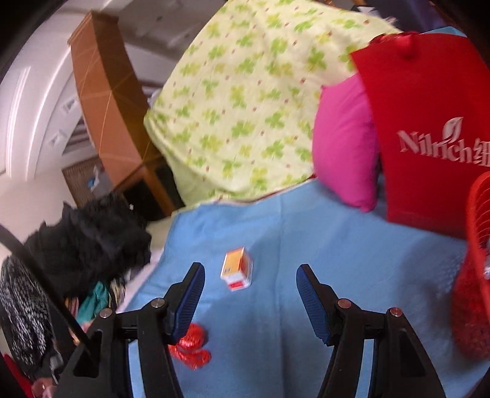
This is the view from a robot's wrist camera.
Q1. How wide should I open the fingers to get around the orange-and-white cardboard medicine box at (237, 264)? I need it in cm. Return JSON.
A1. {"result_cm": 6.4}

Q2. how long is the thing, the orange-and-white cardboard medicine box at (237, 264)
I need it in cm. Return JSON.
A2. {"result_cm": 9.3}

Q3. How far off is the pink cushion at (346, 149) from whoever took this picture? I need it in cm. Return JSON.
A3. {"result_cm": 39.8}

